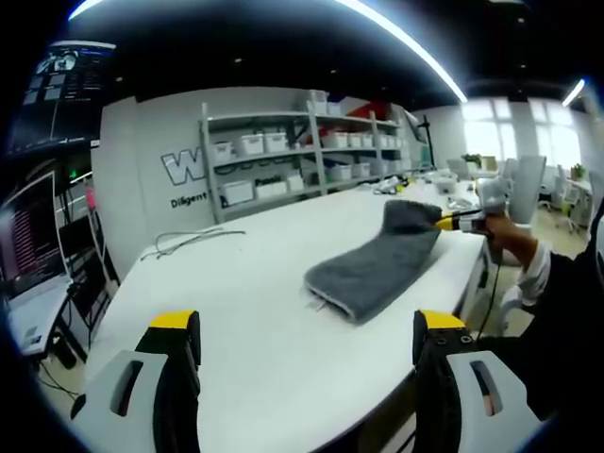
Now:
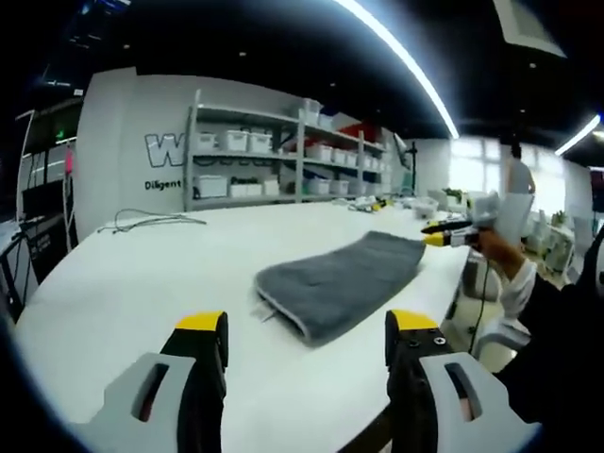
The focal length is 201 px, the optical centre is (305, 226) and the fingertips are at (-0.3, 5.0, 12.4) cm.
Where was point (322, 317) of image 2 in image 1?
[363, 300]
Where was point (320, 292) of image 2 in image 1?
[359, 280]
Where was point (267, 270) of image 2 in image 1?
[314, 269]
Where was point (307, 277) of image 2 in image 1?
[348, 270]
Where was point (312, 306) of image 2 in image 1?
[354, 292]
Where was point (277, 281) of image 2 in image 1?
[324, 277]
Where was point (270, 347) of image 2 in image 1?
[325, 330]
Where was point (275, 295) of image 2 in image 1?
[323, 289]
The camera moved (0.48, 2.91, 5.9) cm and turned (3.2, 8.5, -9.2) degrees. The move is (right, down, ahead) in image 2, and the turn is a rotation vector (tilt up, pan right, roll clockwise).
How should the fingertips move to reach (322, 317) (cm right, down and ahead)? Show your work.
Same point in image 1: (363, 300)
Lens distortion: small
Corrected for the turn = (363, 300) rotated by (-3.2, -8.5, 9.2) degrees = (320, 317)
Shift in x = 320 - 322 = -2 px, too small to triangulate
Depth by eye ≈ 21.3 cm
Right of the camera ≈ 2.0 cm
Down from the camera ≈ 10.4 cm
Offset = (right, down, depth) - fingertips = (2.0, 10.4, 21.3) - (-0.3, 5.0, 12.4) = (2.3, 5.4, 8.9) cm
If I closed now, would that point be between the fingertips? no
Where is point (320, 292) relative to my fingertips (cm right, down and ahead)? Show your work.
Same point in image 1: (359, 280)
Lens distortion: small
Corrected for the turn = (359, 280) rotated by (-3.2, -8.5, 9.2) degrees = (319, 296)
Shift in y = 296 - 292 = 4 px, too small to triangulate
Depth by eye ≈ 26.7 cm
Right of the camera ≈ 2.0 cm
Down from the camera ≈ 9.1 cm
Offset = (right, down, depth) - fingertips = (2.0, 9.1, 26.7) - (-0.3, 5.0, 12.4) = (2.3, 4.1, 14.3) cm
If I closed now, would that point be between the fingertips? no
